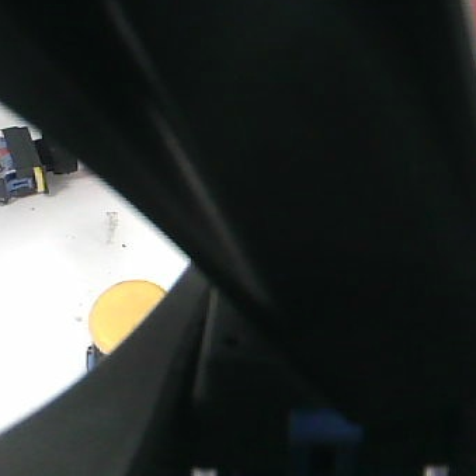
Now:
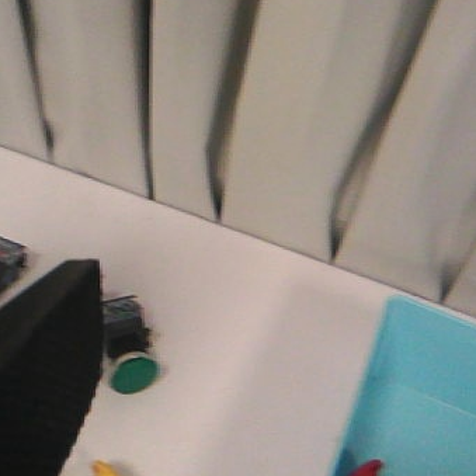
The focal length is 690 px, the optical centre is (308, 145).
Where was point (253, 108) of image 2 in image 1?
out of view
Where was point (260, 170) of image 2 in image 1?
out of view
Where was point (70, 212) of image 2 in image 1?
hidden
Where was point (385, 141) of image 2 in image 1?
out of view
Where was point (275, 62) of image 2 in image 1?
out of view
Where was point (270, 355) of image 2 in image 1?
out of view
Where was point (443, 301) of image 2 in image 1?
out of view
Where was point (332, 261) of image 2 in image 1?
out of view
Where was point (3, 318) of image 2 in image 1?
on the gripper
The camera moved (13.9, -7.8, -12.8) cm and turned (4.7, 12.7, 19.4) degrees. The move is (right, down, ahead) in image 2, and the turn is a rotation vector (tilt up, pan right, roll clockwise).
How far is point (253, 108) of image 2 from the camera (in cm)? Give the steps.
Same point in image 1: out of view, so can't triangulate
Depth by eye ≈ 58.8 cm
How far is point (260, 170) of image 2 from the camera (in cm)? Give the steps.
Same point in image 1: out of view, so can't triangulate
Depth by eye ≈ 64.0 cm
